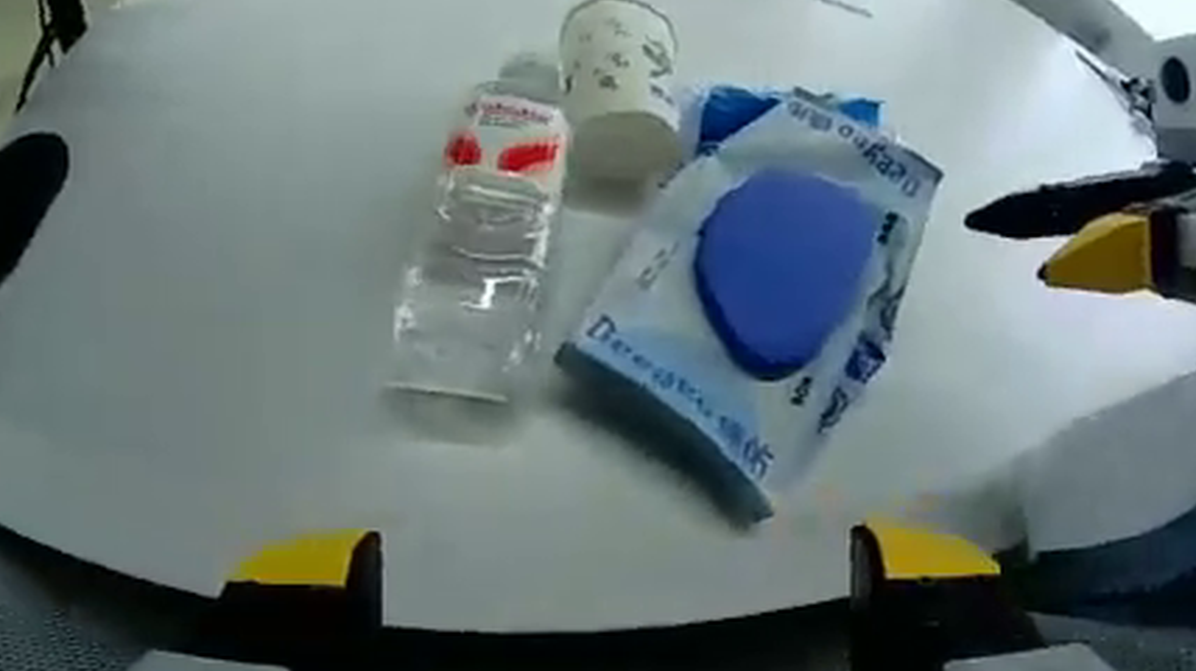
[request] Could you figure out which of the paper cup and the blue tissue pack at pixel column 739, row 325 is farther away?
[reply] The paper cup
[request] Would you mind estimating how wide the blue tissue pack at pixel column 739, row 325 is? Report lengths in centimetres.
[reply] 12.9 cm
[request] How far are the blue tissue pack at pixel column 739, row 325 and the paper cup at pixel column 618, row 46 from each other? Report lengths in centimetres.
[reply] 14.9 cm
